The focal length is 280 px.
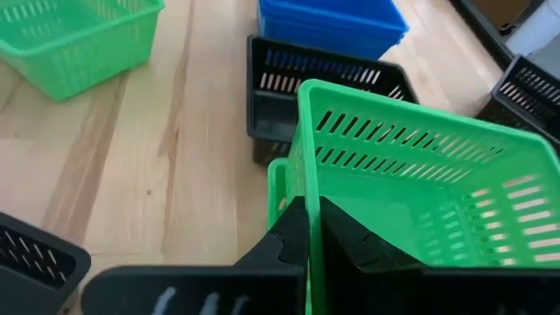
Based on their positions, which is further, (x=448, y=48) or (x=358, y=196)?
(x=448, y=48)

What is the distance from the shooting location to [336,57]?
0.26 m

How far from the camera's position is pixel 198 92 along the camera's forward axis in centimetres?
25.6

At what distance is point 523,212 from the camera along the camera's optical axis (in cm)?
16.2

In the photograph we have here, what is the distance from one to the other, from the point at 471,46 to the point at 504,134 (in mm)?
393

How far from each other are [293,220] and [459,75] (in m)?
0.42

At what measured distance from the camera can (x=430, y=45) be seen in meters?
0.42

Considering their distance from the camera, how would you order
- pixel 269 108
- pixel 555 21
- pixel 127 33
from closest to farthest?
pixel 127 33 → pixel 269 108 → pixel 555 21

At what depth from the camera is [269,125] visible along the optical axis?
253 mm

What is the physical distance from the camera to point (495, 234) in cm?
17.3

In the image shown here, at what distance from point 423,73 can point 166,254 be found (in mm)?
372

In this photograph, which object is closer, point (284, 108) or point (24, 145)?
point (24, 145)

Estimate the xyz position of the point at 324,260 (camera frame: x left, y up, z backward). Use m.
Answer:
(-0.014, -0.030, -0.083)

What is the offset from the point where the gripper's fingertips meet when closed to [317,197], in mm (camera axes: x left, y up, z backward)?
(-3, 6, 14)

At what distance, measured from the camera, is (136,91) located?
0.24m

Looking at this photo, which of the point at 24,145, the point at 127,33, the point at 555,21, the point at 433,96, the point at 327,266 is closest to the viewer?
the point at 327,266

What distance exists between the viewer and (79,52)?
0.622ft

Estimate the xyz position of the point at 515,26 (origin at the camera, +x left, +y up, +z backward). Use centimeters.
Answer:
(-208.5, 115.7, -245.6)

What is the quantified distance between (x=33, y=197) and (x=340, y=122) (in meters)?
0.19

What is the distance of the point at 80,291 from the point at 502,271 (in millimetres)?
186

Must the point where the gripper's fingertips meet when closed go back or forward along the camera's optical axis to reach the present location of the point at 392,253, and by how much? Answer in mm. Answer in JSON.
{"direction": "back", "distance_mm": 47}

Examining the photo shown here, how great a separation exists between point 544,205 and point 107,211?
25.7 cm

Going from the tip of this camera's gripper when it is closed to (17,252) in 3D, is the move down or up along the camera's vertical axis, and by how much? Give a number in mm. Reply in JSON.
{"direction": "down", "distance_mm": 26}

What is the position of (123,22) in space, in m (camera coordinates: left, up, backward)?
(0.110, 0.098, -0.202)

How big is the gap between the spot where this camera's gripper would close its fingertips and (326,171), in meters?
0.07

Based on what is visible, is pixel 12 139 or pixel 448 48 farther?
pixel 448 48

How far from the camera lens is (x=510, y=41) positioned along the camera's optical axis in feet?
7.67
